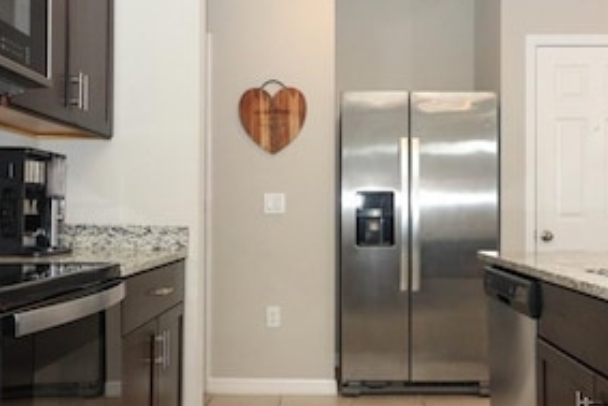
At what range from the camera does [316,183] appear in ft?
13.4

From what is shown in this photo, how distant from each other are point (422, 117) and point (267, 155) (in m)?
0.94

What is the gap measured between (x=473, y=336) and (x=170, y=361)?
199 cm

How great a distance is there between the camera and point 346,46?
488 cm

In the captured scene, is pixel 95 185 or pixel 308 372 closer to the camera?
pixel 95 185

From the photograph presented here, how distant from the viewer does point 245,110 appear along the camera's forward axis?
13.2 feet

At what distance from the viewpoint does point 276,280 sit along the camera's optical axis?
4.08m

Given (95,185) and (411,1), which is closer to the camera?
(95,185)

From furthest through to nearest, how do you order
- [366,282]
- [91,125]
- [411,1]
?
[411,1] → [366,282] → [91,125]

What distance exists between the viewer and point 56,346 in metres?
1.48

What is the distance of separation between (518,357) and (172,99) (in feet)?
5.69

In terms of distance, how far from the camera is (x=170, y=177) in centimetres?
292

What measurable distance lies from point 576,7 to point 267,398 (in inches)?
117

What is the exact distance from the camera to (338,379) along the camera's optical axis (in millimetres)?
4053

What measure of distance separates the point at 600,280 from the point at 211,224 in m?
2.73

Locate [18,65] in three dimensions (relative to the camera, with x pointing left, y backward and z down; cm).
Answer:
(76, -185, -37)

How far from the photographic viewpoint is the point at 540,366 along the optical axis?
198 cm

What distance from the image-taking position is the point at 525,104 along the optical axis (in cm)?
410

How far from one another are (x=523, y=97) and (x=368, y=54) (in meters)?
1.24

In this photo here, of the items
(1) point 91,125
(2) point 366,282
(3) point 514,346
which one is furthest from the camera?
(2) point 366,282

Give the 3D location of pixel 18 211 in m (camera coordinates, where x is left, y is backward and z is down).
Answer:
(1.00, -2.42, 0.03)

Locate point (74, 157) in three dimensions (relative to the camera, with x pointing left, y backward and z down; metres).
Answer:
(0.98, -2.95, -0.19)

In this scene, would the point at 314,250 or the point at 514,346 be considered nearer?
the point at 514,346
